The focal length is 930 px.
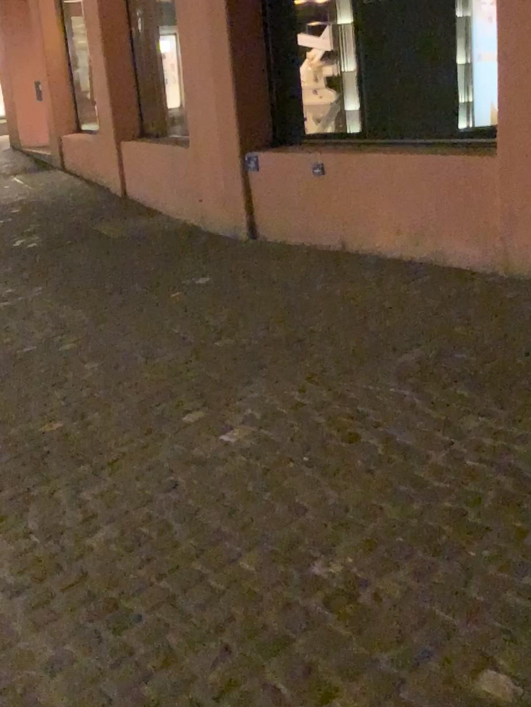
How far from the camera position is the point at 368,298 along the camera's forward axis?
4.77 meters

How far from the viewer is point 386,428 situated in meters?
3.21

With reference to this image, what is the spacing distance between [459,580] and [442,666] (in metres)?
0.33

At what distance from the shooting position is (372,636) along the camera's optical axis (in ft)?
7.02

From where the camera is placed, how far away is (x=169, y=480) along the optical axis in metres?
3.08

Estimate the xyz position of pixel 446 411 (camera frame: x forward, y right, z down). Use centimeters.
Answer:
(328, 65, 21)

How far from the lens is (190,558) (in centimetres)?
259

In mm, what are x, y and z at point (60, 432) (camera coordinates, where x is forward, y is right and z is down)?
(3654, -798, 309)

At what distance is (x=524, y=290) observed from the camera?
4.56m

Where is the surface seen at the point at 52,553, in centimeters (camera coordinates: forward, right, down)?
(274, -62, 58)

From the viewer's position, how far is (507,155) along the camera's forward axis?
4.83 meters

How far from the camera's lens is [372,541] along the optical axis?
99.4 inches

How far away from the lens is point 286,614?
227cm
